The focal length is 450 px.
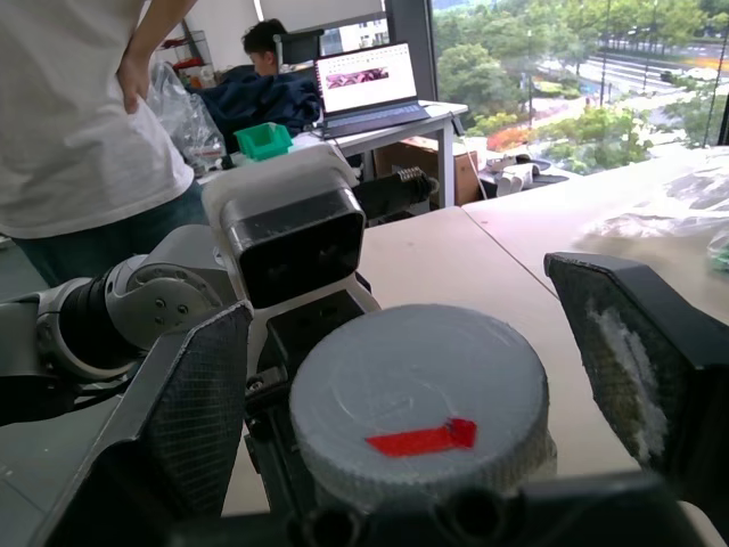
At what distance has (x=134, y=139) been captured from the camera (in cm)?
81.9

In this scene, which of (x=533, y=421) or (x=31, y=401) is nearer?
(x=533, y=421)

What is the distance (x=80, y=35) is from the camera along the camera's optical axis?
2.401 feet

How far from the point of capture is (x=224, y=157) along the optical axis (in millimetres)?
1471

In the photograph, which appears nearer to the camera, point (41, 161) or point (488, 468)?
point (488, 468)

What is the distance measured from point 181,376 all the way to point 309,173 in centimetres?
7.7

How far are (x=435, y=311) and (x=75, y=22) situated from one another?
889mm

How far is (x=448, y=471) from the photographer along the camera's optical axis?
0.221 ft

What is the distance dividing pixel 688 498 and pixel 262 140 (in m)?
1.50

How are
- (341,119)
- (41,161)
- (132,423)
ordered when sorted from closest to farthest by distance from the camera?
(132,423)
(41,161)
(341,119)

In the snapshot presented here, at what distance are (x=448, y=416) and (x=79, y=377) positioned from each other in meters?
0.25

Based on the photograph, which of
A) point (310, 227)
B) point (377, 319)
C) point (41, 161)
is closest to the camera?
point (377, 319)

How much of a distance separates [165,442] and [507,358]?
0.06m

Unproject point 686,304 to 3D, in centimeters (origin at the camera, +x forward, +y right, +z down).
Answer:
(6.7, 5.0, 0.5)

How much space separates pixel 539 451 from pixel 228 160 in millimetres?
1509

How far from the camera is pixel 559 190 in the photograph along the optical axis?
2.064ft

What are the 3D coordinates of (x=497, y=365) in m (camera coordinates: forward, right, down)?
(0.078, 0.024, 0.017)

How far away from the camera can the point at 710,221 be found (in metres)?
0.44

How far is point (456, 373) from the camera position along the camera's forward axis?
0.08 meters

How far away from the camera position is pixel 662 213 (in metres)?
0.47

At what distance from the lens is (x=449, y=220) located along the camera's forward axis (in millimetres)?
629

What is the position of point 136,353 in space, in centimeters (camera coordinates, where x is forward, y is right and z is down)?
(25.0, -12.3, 4.7)

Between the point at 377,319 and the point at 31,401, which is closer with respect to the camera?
the point at 377,319
